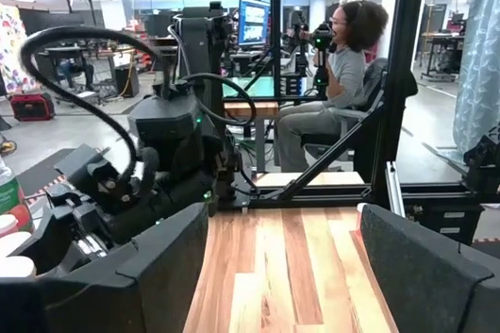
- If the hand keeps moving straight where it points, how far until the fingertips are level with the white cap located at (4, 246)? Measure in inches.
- 6.0 in
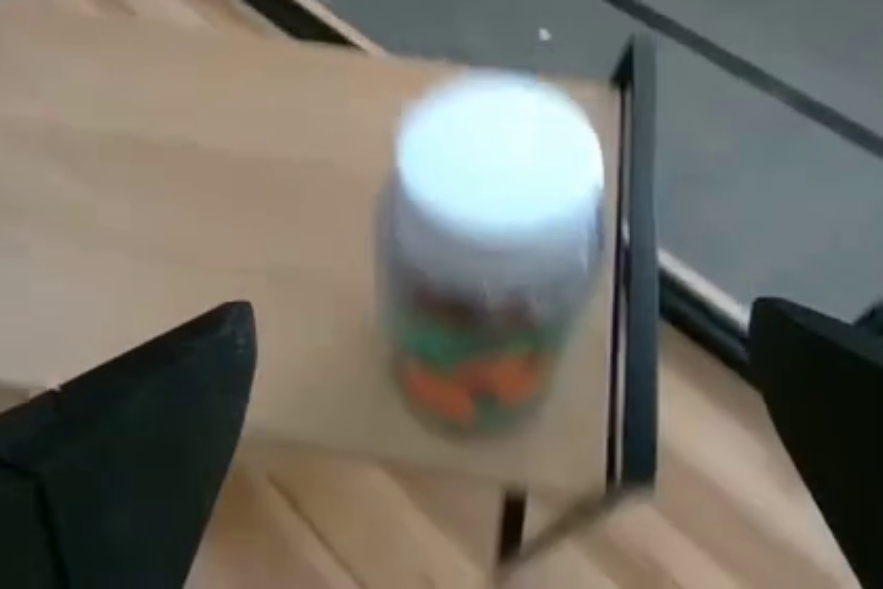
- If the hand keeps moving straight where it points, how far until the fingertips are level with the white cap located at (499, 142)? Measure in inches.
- 2.7 in
